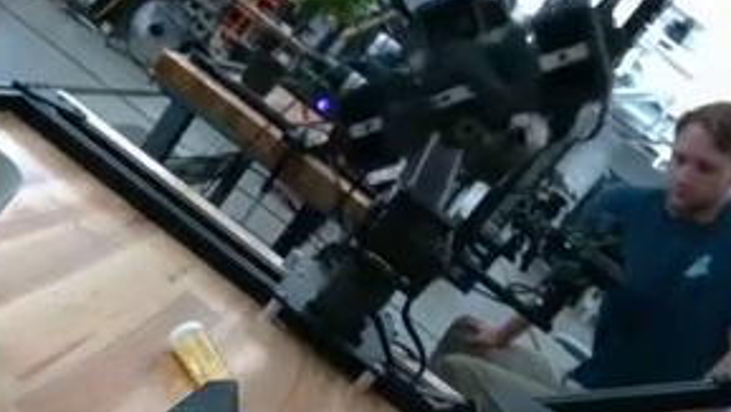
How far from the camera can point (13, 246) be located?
532 mm

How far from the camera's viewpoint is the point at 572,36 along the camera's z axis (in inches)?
22.26

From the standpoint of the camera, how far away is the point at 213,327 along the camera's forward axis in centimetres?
63.7

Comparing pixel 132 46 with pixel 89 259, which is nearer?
pixel 89 259

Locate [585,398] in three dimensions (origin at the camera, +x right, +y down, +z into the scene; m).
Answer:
(0.200, 0.177, 0.755)

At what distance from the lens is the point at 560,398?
30.18 inches

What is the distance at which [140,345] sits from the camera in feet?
1.736

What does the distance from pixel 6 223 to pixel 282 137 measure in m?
1.228

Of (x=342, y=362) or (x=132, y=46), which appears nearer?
(x=342, y=362)

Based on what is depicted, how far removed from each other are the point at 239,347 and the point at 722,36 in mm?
4300

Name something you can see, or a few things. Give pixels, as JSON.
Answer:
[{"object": "person", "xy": [694, 266]}]

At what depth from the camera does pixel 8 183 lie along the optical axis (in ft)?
1.374

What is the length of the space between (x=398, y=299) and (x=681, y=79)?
406.3 cm

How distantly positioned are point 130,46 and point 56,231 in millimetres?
4223

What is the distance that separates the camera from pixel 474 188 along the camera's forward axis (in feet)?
2.310

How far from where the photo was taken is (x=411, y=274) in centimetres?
74.5

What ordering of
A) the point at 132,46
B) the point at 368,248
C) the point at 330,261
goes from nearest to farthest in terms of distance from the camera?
the point at 368,248, the point at 330,261, the point at 132,46

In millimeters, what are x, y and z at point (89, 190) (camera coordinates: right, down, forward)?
(-248, -14, 723)
